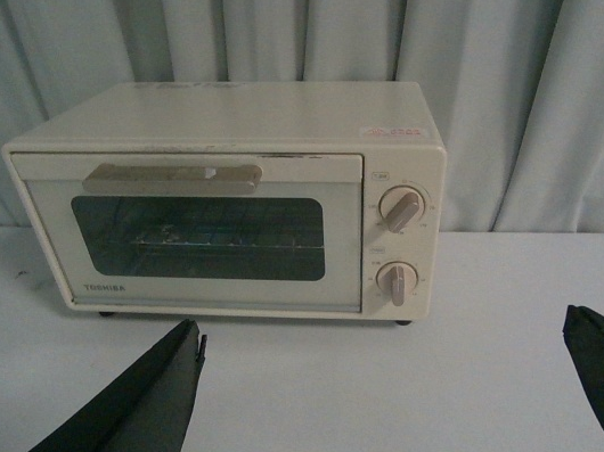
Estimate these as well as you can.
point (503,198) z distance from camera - 58.1 cm
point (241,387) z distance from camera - 41.0 cm
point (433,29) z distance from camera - 46.4 cm
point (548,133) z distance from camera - 50.6 cm
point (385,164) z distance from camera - 34.6 cm
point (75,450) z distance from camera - 6.6 cm
